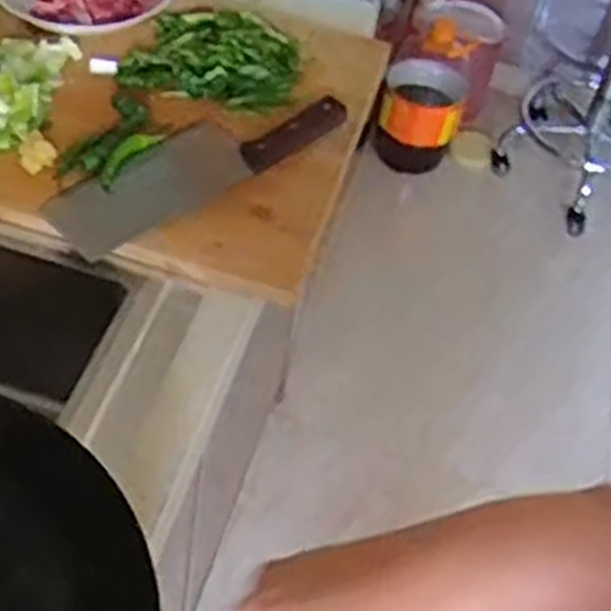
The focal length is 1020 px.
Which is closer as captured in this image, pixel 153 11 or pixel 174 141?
pixel 174 141

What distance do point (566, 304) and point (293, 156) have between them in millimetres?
1134

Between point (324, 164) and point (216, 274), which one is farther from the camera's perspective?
point (324, 164)

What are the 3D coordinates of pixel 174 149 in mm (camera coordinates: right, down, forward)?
(-117, -139, 896)

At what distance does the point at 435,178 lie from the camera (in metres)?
2.05

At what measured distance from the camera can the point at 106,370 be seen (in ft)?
2.48

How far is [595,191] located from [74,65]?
4.196 feet

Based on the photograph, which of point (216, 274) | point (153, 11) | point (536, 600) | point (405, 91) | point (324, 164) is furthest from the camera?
point (405, 91)

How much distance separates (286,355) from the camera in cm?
165.9

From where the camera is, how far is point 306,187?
2.921 ft

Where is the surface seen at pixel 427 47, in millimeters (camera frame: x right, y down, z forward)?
(227, -482, 1894)

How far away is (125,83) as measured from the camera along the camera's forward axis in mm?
954

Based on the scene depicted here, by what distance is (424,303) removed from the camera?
1.80 metres

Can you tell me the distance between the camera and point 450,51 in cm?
190.2

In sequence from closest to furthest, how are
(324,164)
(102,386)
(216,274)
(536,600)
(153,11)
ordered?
(536,600) < (102,386) < (216,274) < (324,164) < (153,11)

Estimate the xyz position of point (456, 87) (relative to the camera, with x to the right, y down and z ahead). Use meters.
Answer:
(0.285, -0.415, 1.942)

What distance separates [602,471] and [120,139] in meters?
1.14

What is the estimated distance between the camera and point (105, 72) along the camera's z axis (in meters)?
0.96

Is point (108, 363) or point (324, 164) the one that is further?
point (324, 164)

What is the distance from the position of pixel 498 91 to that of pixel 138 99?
1.19 metres

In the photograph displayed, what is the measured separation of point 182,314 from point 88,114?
0.23 meters

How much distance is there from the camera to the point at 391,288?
1.79 m

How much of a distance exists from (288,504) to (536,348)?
0.53 metres
